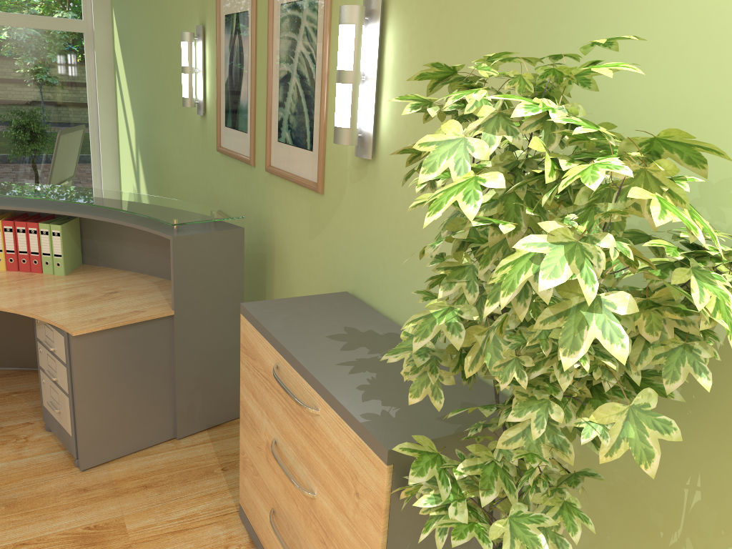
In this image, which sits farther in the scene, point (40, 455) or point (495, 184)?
point (40, 455)

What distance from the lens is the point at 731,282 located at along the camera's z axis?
3.46 feet

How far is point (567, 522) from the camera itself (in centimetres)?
118

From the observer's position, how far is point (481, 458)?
1272mm

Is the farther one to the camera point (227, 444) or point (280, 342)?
point (227, 444)

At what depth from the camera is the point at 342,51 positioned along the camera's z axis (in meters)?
2.26

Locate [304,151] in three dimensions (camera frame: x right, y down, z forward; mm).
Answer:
(-289, -576, 2964)

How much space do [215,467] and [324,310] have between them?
1.16 meters

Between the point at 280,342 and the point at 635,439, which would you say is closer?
the point at 635,439

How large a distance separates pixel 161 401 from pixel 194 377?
0.19 meters

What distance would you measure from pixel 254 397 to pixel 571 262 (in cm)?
177

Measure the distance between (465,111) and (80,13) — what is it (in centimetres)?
769

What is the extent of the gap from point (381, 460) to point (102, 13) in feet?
25.0

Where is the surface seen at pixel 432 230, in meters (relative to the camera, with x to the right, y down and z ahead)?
(0.22, -0.15, 2.11)

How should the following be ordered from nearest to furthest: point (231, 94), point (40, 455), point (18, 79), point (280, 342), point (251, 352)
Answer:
point (280, 342) < point (251, 352) < point (40, 455) < point (231, 94) < point (18, 79)

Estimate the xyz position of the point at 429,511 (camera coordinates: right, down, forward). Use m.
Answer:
(0.15, 0.54, 1.45)

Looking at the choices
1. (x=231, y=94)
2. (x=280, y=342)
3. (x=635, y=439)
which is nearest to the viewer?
(x=635, y=439)

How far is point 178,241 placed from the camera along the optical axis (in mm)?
2974

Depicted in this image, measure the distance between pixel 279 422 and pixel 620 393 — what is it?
4.31 ft

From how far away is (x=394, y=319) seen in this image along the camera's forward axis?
7.80 ft

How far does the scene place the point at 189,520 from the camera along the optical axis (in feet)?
8.79

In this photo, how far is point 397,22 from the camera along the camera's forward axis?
2185mm

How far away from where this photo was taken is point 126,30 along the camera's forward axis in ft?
22.2
